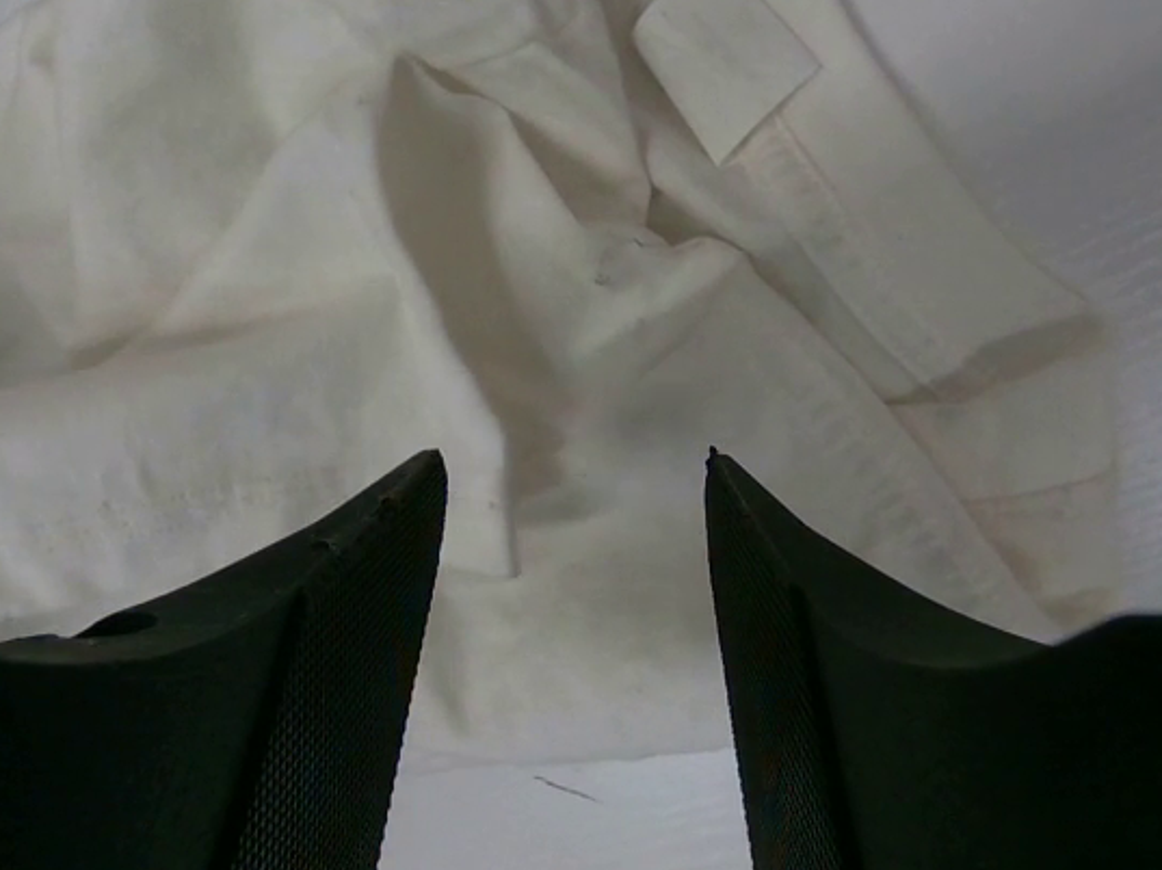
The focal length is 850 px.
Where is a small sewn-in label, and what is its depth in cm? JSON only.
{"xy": [728, 61], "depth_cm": 16.1}
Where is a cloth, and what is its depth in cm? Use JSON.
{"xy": [329, 187], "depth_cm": 16.8}
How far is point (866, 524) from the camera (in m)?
0.162
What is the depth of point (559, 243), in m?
0.169
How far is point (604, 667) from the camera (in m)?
0.174
